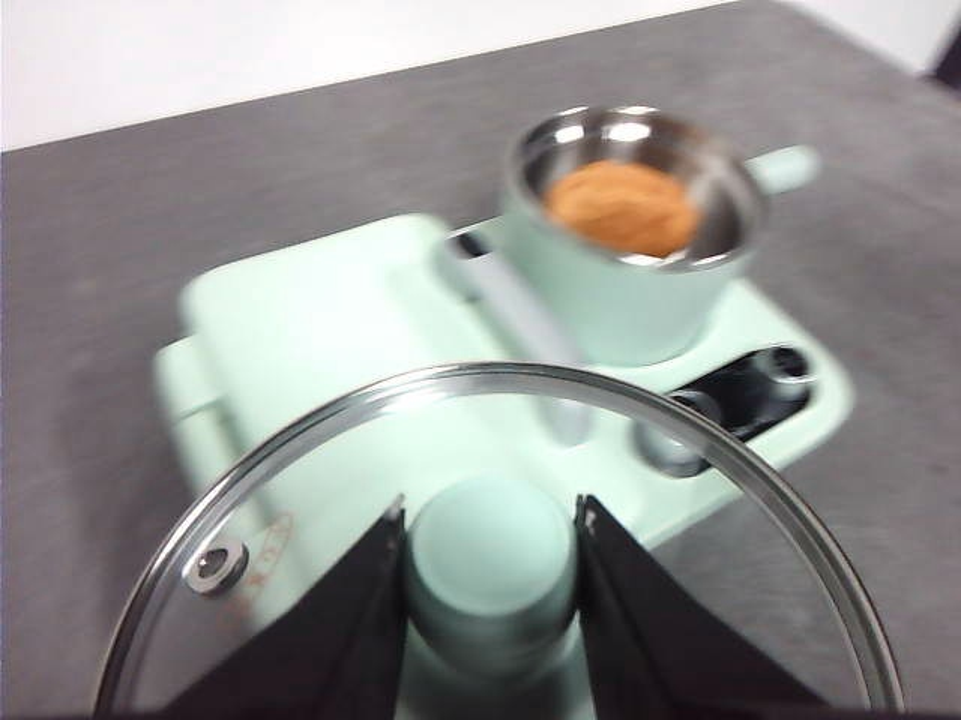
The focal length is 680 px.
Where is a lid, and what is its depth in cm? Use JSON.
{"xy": [422, 521], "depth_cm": 11.3}
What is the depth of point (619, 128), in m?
0.458
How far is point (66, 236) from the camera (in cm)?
53.0
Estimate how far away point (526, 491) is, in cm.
11.8
